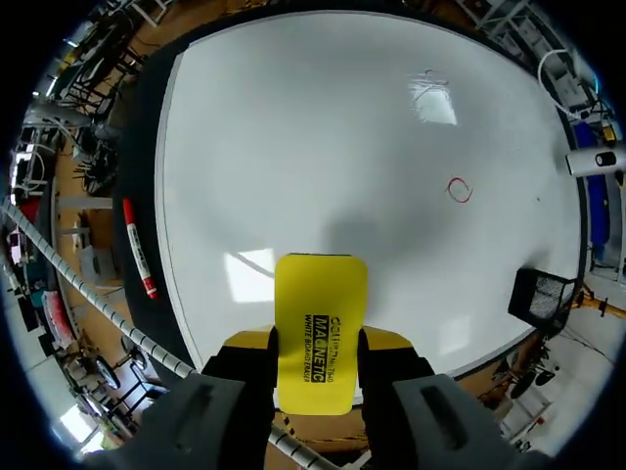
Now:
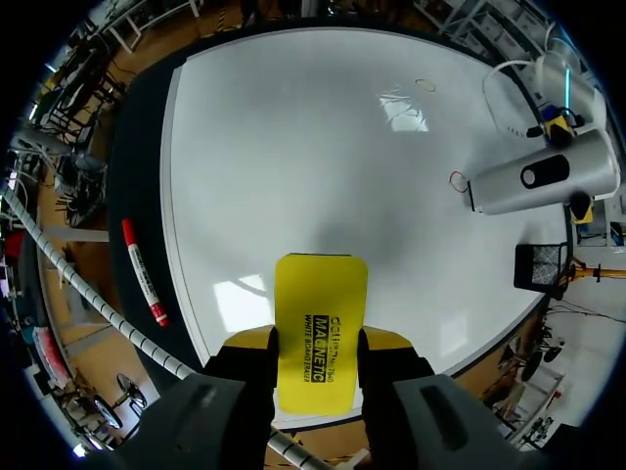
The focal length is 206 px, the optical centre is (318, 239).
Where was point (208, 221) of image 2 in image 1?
[194, 209]
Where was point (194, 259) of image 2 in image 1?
[179, 243]
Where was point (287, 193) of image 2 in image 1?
[267, 187]
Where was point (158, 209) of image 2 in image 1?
[154, 191]
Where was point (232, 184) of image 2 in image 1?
[217, 174]
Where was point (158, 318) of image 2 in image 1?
[149, 291]
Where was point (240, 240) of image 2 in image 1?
[219, 230]
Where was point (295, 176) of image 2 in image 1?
[278, 170]
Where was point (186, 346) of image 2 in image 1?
[170, 319]
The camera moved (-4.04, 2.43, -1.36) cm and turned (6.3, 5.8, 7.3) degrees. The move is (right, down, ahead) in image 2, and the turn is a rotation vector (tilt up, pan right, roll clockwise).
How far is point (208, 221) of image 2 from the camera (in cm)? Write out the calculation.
Same point in image 1: (194, 209)
Lens distortion: too large to triangulate
Depth ≈ 19.1 cm
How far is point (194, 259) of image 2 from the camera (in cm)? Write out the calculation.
Same point in image 1: (179, 243)
Lens distortion: too large to triangulate
Depth ≈ 18.8 cm
